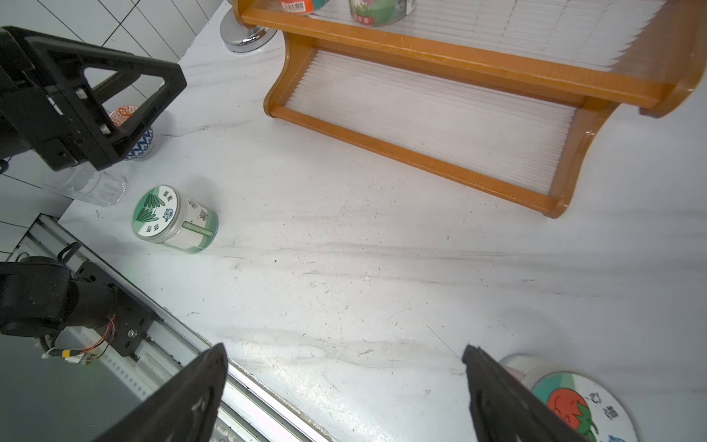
[request] Grasp planning: width of the green-lid seed container at [173, 218]?
Options: 7.3cm | 5.1cm
[reply] 7.3cm
[request] How far off is the green-lid seed container at [173, 218] from whoever took this picture?
Options: 165.6cm | 35.6cm | 76.8cm | 16.5cm
[reply] 35.6cm
[request] How far off is the tomato-lid seed container at [577, 402] from whoever took this picture?
Options: 10.6cm | 20.7cm | 5.5cm
[reply] 20.7cm
